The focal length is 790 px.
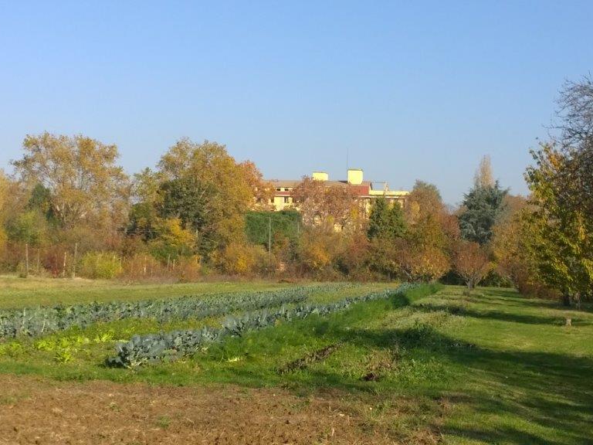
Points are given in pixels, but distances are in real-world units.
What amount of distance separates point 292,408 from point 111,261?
2501 inches

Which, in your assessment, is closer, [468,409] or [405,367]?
[468,409]

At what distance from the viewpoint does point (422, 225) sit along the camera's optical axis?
7553 cm

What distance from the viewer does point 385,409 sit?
11496 millimetres

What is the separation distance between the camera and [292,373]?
50.2ft

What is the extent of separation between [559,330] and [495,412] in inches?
810

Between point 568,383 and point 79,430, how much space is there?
10556mm

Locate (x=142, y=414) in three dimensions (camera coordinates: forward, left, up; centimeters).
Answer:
(1057, 204, -255)

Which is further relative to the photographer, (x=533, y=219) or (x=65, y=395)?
(x=533, y=219)

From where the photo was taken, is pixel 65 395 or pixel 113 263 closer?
pixel 65 395

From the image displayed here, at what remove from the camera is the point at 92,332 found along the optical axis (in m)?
22.6

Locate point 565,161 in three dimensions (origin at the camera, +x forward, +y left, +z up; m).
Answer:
(14.99, -5.15, 1.16)

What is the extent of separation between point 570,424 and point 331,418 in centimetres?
358

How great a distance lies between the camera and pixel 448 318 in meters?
34.5

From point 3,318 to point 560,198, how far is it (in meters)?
15.0

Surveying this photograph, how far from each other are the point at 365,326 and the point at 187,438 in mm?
20424

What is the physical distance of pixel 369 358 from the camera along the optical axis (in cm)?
1799

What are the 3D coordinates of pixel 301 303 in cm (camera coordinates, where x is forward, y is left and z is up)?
(4107, -26, -419)

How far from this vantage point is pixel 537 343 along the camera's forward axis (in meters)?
25.3

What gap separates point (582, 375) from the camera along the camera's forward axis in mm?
17372

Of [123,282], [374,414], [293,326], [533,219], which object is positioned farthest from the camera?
[123,282]

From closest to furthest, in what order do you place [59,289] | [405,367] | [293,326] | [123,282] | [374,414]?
[374,414]
[405,367]
[293,326]
[59,289]
[123,282]

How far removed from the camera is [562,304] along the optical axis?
181 ft
